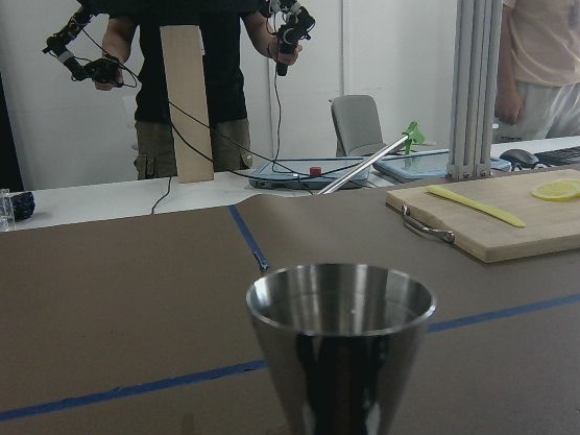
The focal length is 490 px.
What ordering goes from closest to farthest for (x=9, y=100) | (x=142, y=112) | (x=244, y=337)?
1. (x=244, y=337)
2. (x=142, y=112)
3. (x=9, y=100)

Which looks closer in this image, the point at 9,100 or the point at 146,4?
the point at 146,4

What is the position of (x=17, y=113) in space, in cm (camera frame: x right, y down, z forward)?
(-125.3, -48.0, 224.8)

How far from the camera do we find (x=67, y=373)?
0.351 m

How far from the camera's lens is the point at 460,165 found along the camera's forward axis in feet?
2.538

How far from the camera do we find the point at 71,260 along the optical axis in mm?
552

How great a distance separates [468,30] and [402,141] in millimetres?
603

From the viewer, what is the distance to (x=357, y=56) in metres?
2.692

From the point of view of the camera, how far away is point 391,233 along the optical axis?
22.97 inches

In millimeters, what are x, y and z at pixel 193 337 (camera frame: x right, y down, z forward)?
(-76, 95, 386)

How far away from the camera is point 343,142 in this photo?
2.178 metres

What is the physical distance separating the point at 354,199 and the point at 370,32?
2217 millimetres

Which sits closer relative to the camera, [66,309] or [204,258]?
[66,309]

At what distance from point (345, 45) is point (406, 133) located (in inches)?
58.57

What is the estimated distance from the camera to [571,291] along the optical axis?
1.390 feet

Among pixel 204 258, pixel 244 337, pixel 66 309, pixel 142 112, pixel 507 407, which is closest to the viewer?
pixel 507 407

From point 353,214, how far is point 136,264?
28.7cm

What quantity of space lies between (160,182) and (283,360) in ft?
3.865

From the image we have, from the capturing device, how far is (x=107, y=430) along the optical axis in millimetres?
294

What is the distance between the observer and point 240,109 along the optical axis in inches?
66.20

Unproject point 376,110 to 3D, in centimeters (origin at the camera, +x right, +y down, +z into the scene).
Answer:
(42.5, -53.1, 237.8)

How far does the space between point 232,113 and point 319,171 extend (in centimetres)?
61.6
